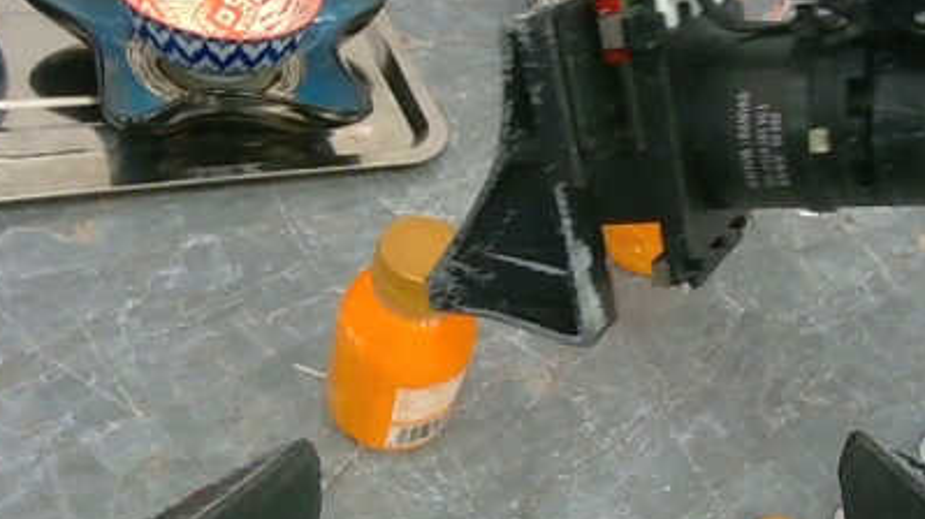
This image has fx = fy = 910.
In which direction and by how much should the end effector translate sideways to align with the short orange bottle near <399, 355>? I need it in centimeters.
Left: 8.0cm

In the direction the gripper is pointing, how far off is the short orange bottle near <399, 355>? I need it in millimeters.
166mm

